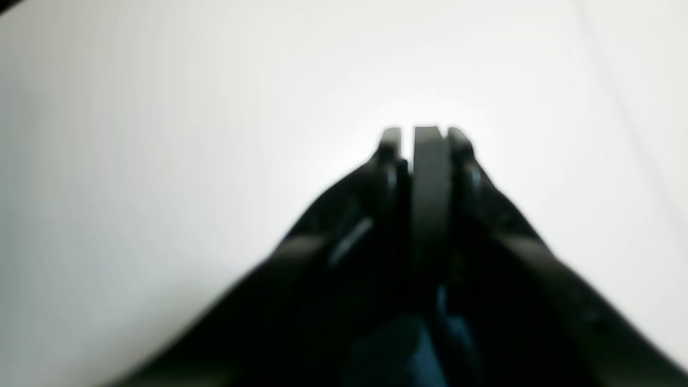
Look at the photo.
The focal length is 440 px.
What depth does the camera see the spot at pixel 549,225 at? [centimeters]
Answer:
27.1 centimeters
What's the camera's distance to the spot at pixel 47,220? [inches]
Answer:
8.9 inches
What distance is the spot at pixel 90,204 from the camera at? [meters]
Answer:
0.230 meters
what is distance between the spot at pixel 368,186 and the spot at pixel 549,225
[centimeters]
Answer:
21.9 centimeters
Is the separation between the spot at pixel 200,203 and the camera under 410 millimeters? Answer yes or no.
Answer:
Yes
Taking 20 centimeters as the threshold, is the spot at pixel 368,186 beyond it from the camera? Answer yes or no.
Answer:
No
